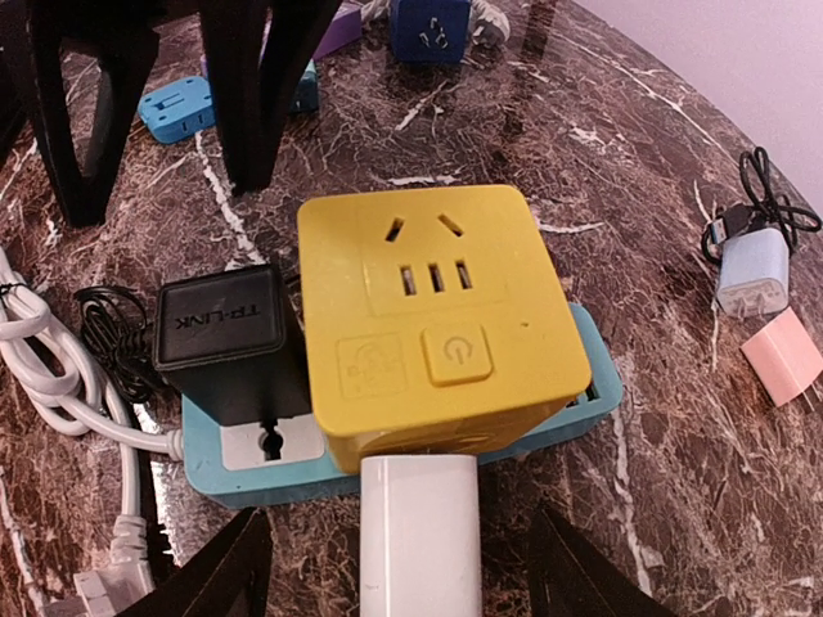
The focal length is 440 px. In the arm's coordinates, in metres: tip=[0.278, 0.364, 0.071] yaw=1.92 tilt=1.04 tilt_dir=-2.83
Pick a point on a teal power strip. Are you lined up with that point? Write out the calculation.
Teal power strip: at (275, 482)
Where the gripper would land, going straight down: (401, 533)
Error right in the image ≈ -0.037 m
Error up in the image ≈ 0.017 m
Image right, in the arm's axes = (cos(yaw), sin(yaw)) = (cos(1.92), sin(1.92)) = (-0.342, 0.940)
Image up, in the arm's axes = (-sin(yaw), cos(yaw)) = (-0.940, -0.342)
Move = error right * image right + error up * image up = -0.037 * (-0.342, 0.940) + 0.017 * (-0.940, -0.342) = (-0.003, -0.041) m
New position = tip + move = (0.278, 0.364) + (-0.003, -0.041) = (0.275, 0.323) m
Length of the move = sqrt((-0.003)^2 + (-0.041)^2) = 0.041 m
Lined up (within 0.02 m)? 0.041 >= 0.02, so no
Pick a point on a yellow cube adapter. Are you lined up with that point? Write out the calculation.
Yellow cube adapter: at (444, 346)
Where the gripper would land, going straight down: (401, 533)
Error right in the image ≈ 0.006 m
Error up in the image ≈ 0.033 m
Image right, in the arm's axes = (cos(yaw), sin(yaw)) = (cos(1.92), sin(1.92)) = (-0.342, 0.940)
Image up, in the arm's axes = (-sin(yaw), cos(yaw)) = (-0.940, -0.342)
Move = error right * image right + error up * image up = 0.006 * (-0.342, 0.940) + 0.033 * (-0.940, -0.342) = (-0.033, -0.006) m
New position = tip + move = (0.278, 0.364) + (-0.033, -0.006) = (0.245, 0.358) m
Length of the move = sqrt((-0.033)^2 + (-0.006)^2) = 0.034 m
Lined up (within 0.02 m)? 0.034 >= 0.02, so no
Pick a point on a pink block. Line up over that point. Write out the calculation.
Pink block: at (773, 343)
Where the gripper would land, going straight down: (401, 533)
Error right in the image ≈ 0.198 m
Error up in the image ≈ 0.074 m
Image right, in the arm's axes = (cos(yaw), sin(yaw)) = (cos(1.92), sin(1.92)) = (-0.342, 0.940)
Image up, in the arm's axes = (-sin(yaw), cos(yaw)) = (-0.940, -0.342)
Move = error right * image right + error up * image up = 0.198 * (-0.342, 0.940) + 0.074 * (-0.940, -0.342) = (-0.137, 0.161) m
New position = tip + move = (0.278, 0.364) + (-0.137, 0.161) = (0.141, 0.525) m
Length of the move = sqrt((-0.137)^2 + 0.161^2) = 0.211 m
Lined up before moving (within 0.02 m)? 0.211 >= 0.02, so no
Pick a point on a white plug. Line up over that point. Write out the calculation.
White plug: at (752, 286)
Where the gripper would land, going straight down: (401, 533)
Error right in the image ≈ 0.192 m
Error up in the image ≈ 0.106 m
Image right, in the arm's axes = (cos(yaw), sin(yaw)) = (cos(1.92), sin(1.92)) = (-0.342, 0.940)
Image up, in the arm's axes = (-sin(yaw), cos(yaw)) = (-0.940, -0.342)
Move = error right * image right + error up * image up = 0.192 * (-0.342, 0.940) + 0.106 * (-0.940, -0.342) = (-0.165, 0.144) m
New position = tip + move = (0.278, 0.364) + (-0.165, 0.144) = (0.113, 0.508) m
Length of the move = sqrt((-0.165)^2 + 0.144^2) = 0.219 m
Lined up before moving (within 0.02 m)? 0.219 >= 0.02, so no
